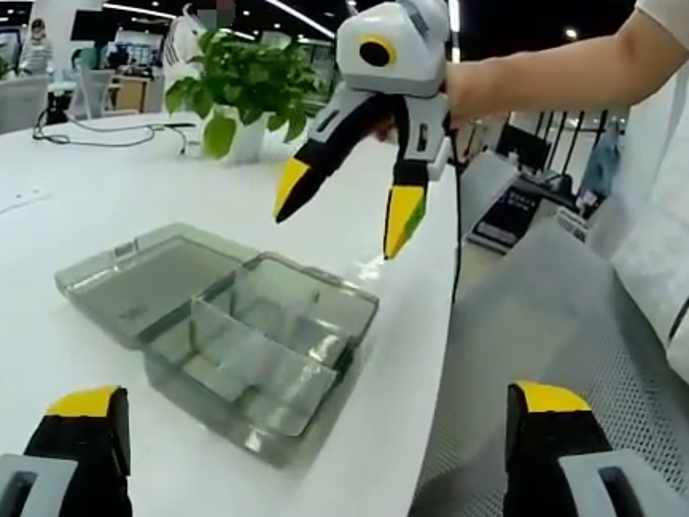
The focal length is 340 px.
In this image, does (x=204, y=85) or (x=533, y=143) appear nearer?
(x=204, y=85)

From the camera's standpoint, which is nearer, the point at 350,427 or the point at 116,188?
the point at 350,427

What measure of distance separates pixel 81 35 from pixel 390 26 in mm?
3826

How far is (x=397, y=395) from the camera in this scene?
25.7cm

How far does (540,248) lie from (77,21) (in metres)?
3.948

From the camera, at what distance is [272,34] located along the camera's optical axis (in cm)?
444.4

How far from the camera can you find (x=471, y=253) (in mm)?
2711

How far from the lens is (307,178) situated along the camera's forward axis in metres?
0.243

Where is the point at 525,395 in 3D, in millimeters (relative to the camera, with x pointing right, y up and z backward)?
(60, -45, -91)

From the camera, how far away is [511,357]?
0.261m

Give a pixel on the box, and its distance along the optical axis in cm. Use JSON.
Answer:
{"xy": [252, 355], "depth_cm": 22.0}

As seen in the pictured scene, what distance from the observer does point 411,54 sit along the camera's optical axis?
0.650 feet

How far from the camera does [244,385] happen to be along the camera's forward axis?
0.730 ft

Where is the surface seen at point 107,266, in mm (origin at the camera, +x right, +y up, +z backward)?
(-212, -10, -248)

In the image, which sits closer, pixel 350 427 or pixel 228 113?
pixel 350 427

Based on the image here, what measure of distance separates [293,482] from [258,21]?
590.6cm

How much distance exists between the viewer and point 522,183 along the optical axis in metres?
2.644

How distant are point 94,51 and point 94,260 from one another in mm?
3666
